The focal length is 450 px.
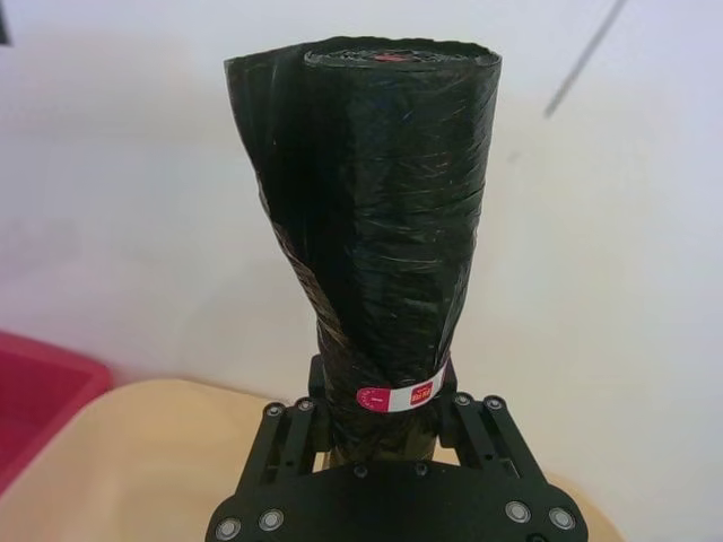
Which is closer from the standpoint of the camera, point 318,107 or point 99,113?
point 318,107

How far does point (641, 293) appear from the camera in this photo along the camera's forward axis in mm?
258

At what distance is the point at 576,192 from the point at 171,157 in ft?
0.725

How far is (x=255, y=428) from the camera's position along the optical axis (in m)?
0.309

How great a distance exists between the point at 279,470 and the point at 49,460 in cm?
18.9

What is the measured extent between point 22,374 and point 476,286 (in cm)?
30.6

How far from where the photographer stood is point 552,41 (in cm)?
20.1

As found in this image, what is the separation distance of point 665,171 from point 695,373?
13.7 cm

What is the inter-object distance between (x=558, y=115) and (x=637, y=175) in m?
0.054

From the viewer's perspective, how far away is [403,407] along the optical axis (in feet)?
0.436

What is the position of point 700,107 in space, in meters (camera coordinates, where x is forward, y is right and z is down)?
(0.206, 0.158, -0.076)

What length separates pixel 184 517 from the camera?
0.967ft

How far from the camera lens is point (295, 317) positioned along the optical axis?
28.8 centimetres

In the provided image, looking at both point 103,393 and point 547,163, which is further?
point 103,393

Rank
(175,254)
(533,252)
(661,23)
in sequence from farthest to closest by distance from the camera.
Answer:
(175,254)
(533,252)
(661,23)

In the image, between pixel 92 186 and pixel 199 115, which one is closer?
pixel 199 115

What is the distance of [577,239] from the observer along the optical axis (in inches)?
9.72

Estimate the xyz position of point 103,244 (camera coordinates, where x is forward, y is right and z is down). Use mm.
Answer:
(274, -162, -17)

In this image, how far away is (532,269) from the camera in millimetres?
258

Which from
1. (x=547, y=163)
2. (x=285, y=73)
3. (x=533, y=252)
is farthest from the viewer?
(x=533, y=252)

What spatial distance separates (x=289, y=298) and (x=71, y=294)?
0.147m

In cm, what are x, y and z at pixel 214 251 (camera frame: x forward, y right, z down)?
(27.0, -9.1, -1.2)

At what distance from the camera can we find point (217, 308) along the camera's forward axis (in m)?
0.290
